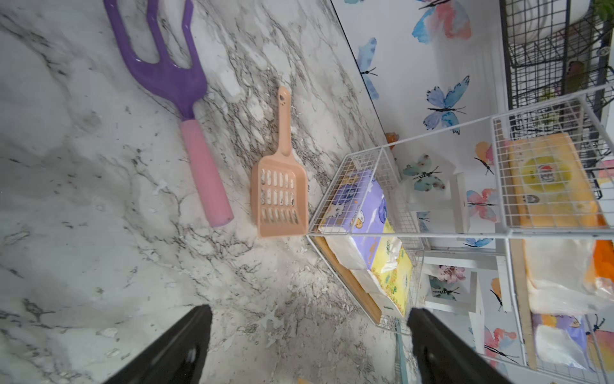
> How far into the scene is the spot at pixel (382, 279), counting from the camera?
Approximately 39.2 centimetres
> How far into the scene is the spot at pixel (231, 345), counting from the camera?
Approximately 23.6 centimetres
> How far into the scene is the spot at pixel (75, 282), counting from the camera?
Approximately 15.6 centimetres
> How far into the scene is the spot at pixel (504, 228), counting from the camera?
Approximately 18.6 centimetres
> How far into the scene is the spot at pixel (536, 169), counting from the camera?
Approximately 21.2 centimetres
> How far into the scene is the spot at pixel (98, 110), counting from the camera?
Approximately 17.3 centimetres
